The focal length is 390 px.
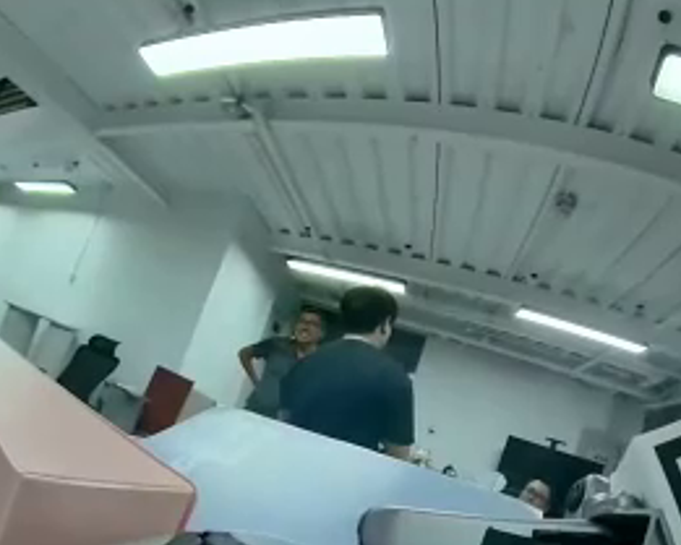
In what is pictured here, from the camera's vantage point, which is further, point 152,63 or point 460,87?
point 460,87

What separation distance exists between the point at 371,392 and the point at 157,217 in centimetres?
339.5

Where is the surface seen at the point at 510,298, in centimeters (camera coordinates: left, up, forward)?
(-157.9, -20.9, 379.4)

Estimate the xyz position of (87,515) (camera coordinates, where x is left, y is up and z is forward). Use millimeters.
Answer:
(56, -57, 67)

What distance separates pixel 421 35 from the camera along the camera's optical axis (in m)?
1.88

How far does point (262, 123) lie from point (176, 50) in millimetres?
758

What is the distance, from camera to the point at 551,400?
184.31 inches

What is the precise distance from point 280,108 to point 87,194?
10.192ft

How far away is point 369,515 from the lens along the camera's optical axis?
7.07 inches

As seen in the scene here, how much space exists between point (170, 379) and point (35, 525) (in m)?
3.42

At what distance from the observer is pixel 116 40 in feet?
7.05

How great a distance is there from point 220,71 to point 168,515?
270.8 cm

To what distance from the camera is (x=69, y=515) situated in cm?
6.3

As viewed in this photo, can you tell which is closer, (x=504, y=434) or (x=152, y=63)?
(x=152, y=63)

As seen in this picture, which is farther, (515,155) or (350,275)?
(350,275)

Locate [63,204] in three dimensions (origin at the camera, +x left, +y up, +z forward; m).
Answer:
(3.328, 0.986, 4.102)

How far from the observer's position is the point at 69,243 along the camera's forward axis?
12.712ft

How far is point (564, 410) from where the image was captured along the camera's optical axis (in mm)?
4618

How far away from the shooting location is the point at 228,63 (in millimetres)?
1728

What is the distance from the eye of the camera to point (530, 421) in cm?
461.3

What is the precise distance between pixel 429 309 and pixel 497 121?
2781 millimetres

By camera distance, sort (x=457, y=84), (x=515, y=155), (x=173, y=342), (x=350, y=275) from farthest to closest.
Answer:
(x=350, y=275) > (x=173, y=342) > (x=515, y=155) > (x=457, y=84)

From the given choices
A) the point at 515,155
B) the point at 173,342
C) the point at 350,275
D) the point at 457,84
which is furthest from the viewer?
the point at 350,275
